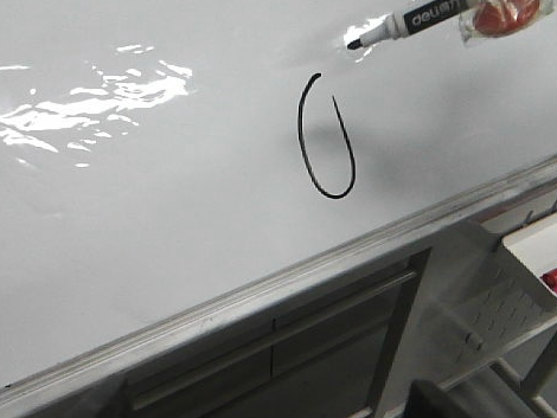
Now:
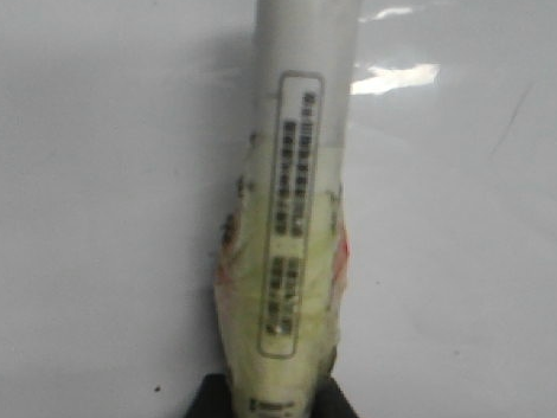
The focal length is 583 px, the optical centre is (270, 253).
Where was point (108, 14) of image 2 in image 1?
out of view
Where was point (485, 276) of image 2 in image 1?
[60, 181]
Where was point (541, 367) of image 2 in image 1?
[100, 218]
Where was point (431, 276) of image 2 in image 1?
[34, 184]
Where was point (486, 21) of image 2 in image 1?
[25, 73]
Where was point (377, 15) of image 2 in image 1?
out of view
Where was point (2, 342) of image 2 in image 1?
out of view
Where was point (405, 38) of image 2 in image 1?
out of view
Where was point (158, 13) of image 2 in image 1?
out of view
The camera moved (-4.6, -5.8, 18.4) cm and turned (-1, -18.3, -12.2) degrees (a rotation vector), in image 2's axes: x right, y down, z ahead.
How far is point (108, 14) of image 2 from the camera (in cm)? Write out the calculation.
Match in image 1: out of view, so can't triangulate
Depth ≈ 10.9 cm
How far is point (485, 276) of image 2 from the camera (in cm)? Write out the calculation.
Match in image 1: (60, 181)
Lens distortion: small
Corrected for the turn = (60, 181) rotated by (1, 18.3, 12.2) degrees = (273, 154)
Parallax in x = 273 − 485 = -212 px
Pixels from centre = 273 − 270 = 3 px
Depth = (focal length × move right − pixels from centre × move ahead) / parallax = (583 × (-4.6) − 3 × 18.4) / (-212) = (-2681.8 − 55.2) / (-212) = -2737 / (-212) = 12.9 cm
